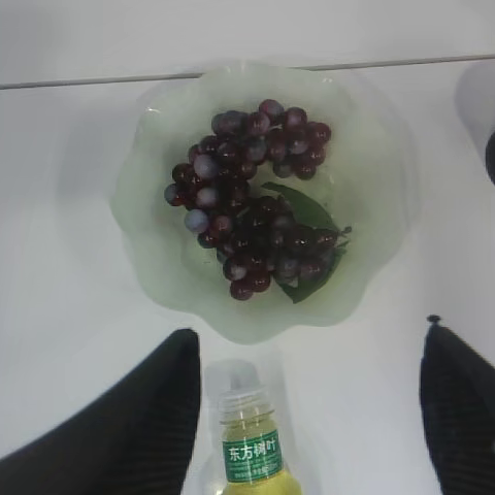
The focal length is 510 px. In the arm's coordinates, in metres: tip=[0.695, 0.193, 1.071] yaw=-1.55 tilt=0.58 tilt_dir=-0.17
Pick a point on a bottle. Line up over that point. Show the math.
Bottle: at (246, 438)
Going straight down, the gripper lands at: (262, 342)
Error right in the picture ≈ -0.009 m
Error up in the picture ≈ -0.065 m
Picture right, in the arm's axes = (cos(yaw), sin(yaw)) = (cos(-1.55), sin(-1.55)) = (0.021, -1.000)
Picture up, in the arm's axes = (-sin(yaw), cos(yaw)) = (1.000, 0.021)
Move = error right × picture right + error up × picture up = -0.009 × (0.021, -1.000) + (-0.065) × (1.000, 0.021) = (-0.065, 0.008) m
Target = tip + move = (0.695, 0.193) + (-0.065, 0.008) = (0.630, 0.201) m
Length of the move = √((-0.065)² + 0.008²) = 0.065 m
Lined up before moving (within 0.02 m)? 0.065 ≥ 0.02, so no
